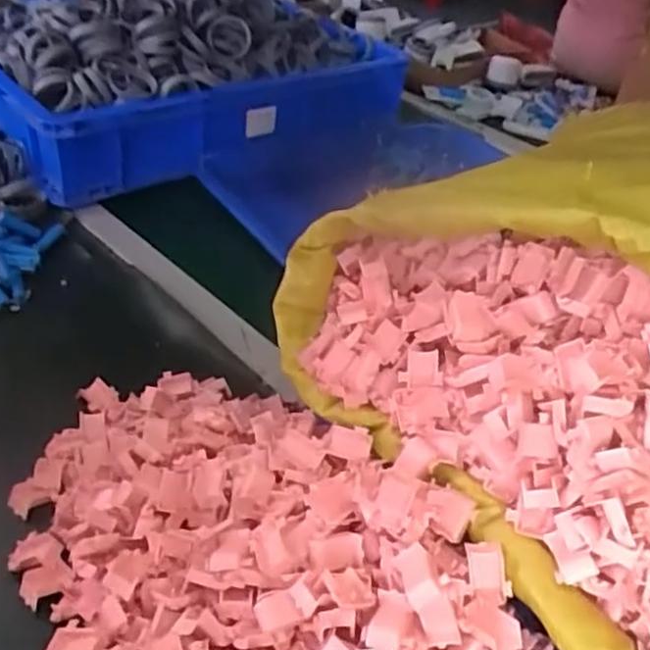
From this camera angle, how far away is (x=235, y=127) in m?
1.042

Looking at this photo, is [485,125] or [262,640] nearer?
[262,640]

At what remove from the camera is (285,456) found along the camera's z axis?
512 mm

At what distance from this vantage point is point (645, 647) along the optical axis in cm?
40.4

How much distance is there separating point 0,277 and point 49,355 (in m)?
0.110

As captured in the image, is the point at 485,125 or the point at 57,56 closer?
the point at 57,56

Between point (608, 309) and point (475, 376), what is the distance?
96mm

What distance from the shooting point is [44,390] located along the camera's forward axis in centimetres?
69.2

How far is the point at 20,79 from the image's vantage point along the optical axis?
36.12 inches

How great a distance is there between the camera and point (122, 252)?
2.826 feet

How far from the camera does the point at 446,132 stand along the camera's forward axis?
48.80 inches

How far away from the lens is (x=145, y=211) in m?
0.902

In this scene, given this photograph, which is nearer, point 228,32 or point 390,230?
point 390,230

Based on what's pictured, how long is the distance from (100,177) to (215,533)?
1.810 ft

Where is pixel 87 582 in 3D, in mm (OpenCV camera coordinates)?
(-156, 169, 482)

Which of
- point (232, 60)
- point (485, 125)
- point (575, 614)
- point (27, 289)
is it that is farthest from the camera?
point (485, 125)

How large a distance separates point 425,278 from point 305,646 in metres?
0.256

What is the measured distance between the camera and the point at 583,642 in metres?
0.402

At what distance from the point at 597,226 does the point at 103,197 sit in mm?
657

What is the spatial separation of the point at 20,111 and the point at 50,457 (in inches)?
19.40

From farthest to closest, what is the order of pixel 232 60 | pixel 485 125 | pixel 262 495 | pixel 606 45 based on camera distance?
pixel 606 45
pixel 485 125
pixel 232 60
pixel 262 495

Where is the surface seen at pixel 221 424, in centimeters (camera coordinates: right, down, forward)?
(-8.0, 7.6, 55.9)

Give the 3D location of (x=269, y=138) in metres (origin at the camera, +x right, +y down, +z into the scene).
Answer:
(-0.084, -0.280, 1.080)
